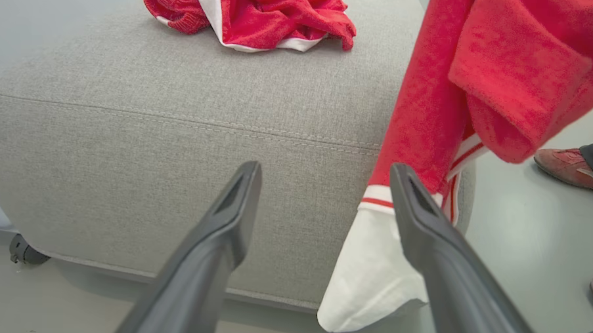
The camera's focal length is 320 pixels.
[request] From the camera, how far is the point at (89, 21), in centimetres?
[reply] Somewhere near 38.4 cm.
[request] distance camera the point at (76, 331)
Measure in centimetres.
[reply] Depth: 44.5 cm.
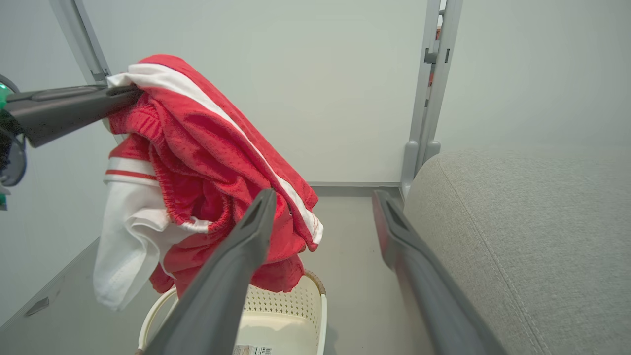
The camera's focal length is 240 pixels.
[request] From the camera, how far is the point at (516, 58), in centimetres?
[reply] Somewhere near 59.9 cm.
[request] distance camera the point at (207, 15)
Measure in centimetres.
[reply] Depth: 63.7 cm.
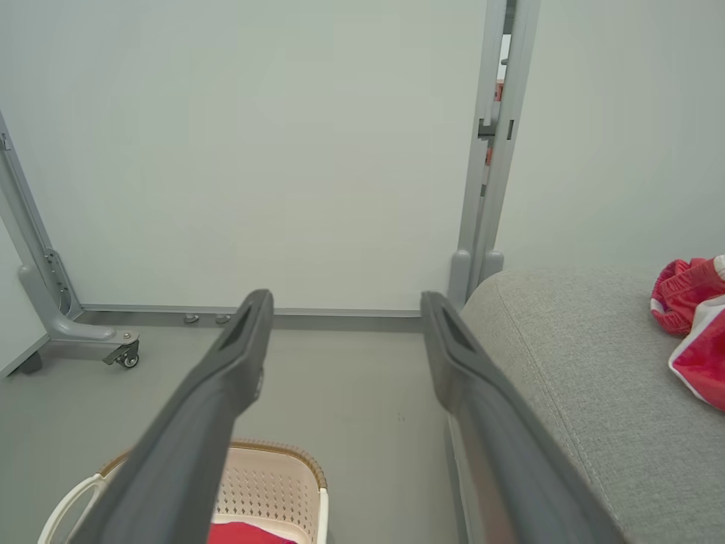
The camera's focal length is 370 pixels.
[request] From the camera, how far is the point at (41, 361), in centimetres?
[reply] Somewhere near 80.2 cm.
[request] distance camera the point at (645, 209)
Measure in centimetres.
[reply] Depth: 74.3 cm.
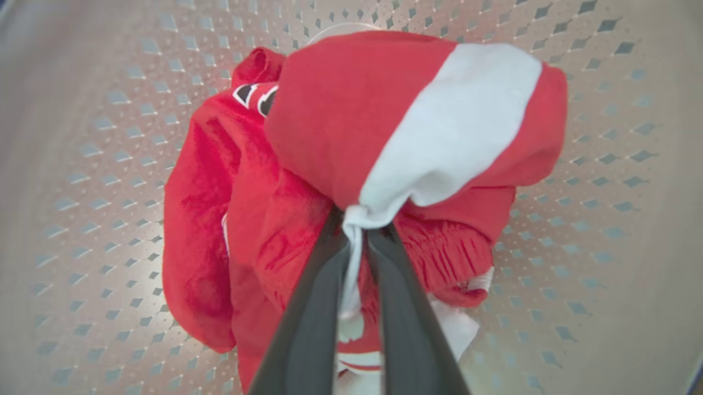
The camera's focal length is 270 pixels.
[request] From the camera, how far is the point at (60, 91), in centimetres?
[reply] Somewhere near 8.3 cm.
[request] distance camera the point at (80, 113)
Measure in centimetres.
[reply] Depth: 9.1 cm.
